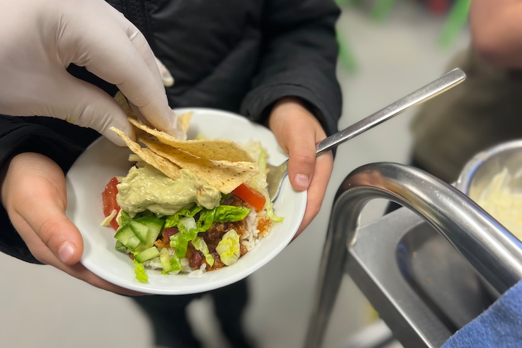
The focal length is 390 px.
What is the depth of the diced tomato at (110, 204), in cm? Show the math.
Opposite edges: (114, 177), (115, 230)
Physical size ≈ 3.7 cm
Apparent size = √((115 - 114)² + (230 - 177)²) = 53 px
Distance from the camera = focal length × physical size / apparent size = 390 × 3.7 / 53 = 27.2 cm
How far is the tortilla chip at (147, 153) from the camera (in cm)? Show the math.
Opposite edges: (109, 128), (180, 174)
Physical size ≈ 5.4 cm
Apparent size = √((180 - 109)² + (174 - 128)²) = 85 px
Distance from the camera = focal length × physical size / apparent size = 390 × 5.4 / 85 = 24.8 cm
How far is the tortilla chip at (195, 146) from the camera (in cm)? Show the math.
Opposite edges: (137, 127), (247, 152)
Physical size ≈ 7.5 cm
Apparent size = √((247 - 137)² + (152 - 127)²) = 113 px
Distance from the camera = focal length × physical size / apparent size = 390 × 7.5 / 113 = 25.9 cm
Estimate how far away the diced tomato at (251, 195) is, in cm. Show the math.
Opposite edges: (236, 187), (264, 206)
Physical size ≈ 2.3 cm
Apparent size = √((264 - 236)² + (206 - 187)²) = 34 px
Distance from the camera = focal length × physical size / apparent size = 390 × 2.3 / 34 = 26.4 cm
